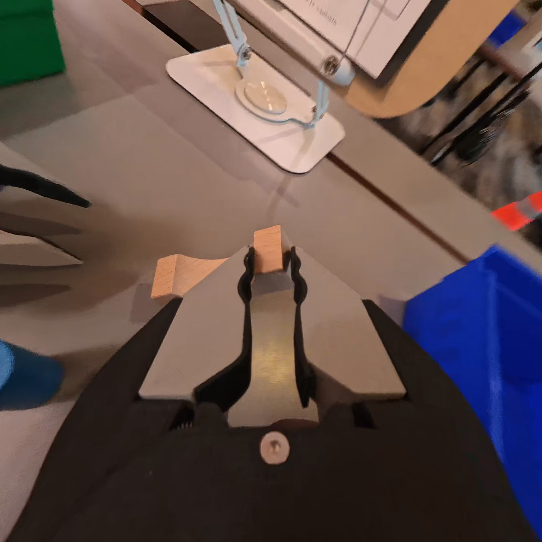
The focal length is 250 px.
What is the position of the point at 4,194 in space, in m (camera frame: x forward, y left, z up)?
(0.197, 0.204, 0.059)

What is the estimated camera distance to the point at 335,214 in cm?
31.6

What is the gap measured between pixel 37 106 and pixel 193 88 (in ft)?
0.537

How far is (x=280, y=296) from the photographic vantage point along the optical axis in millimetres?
240

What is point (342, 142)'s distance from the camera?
38.9cm

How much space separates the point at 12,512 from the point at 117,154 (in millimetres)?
264

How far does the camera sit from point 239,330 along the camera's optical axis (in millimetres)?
81

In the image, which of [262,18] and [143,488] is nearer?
[143,488]

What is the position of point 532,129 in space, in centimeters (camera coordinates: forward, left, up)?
(365.3, -377.5, 203.5)

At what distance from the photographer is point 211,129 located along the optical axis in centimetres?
30.6

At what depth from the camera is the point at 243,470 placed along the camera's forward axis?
46 millimetres

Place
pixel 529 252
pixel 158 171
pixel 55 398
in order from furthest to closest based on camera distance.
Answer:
pixel 529 252
pixel 158 171
pixel 55 398

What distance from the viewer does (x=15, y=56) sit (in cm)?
22.9

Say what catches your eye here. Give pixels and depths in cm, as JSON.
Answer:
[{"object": "green box", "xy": [9, 26], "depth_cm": 21.2}, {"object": "blue bin", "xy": [495, 347], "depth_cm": 15.9}]

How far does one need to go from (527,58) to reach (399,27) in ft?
7.854

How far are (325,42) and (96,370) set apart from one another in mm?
292

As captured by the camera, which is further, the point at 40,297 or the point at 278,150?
the point at 278,150

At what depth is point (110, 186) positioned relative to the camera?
0.231 m
